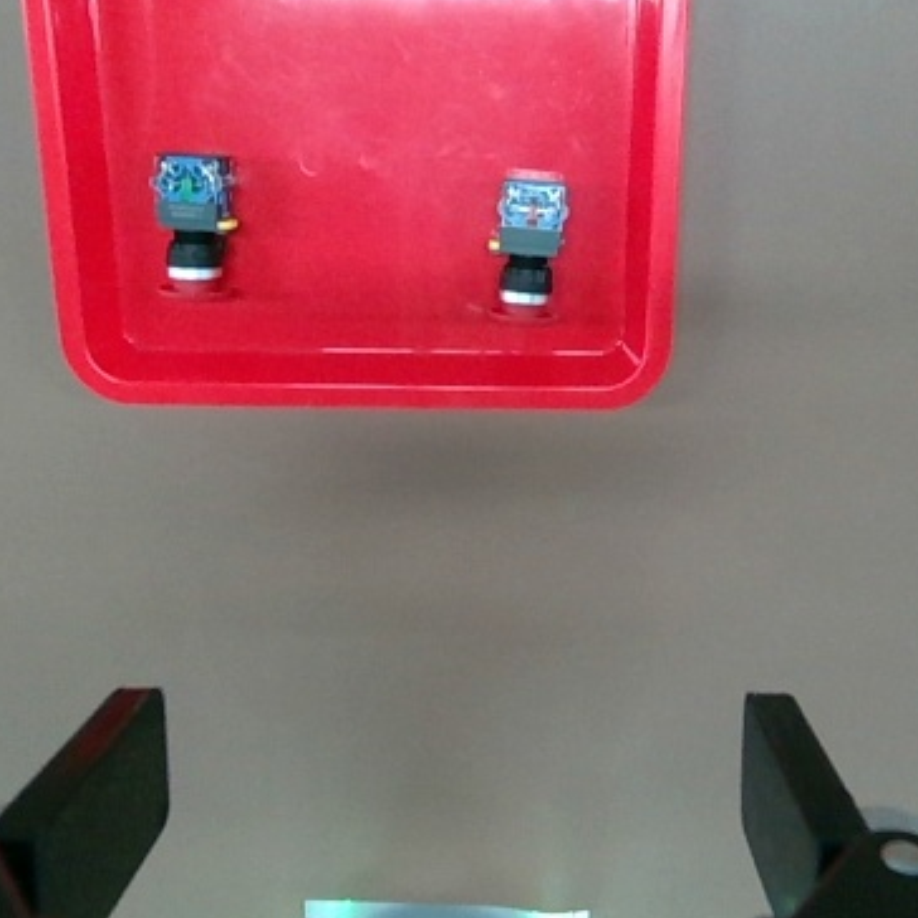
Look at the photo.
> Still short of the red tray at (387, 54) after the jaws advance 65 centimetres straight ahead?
no
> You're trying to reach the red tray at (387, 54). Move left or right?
left
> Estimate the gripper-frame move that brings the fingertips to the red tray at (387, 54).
6.0 centimetres left, then 18.4 centimetres up, then 36.9 centimetres forward
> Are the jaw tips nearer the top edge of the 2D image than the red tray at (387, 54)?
no
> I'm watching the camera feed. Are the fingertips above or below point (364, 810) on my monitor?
above
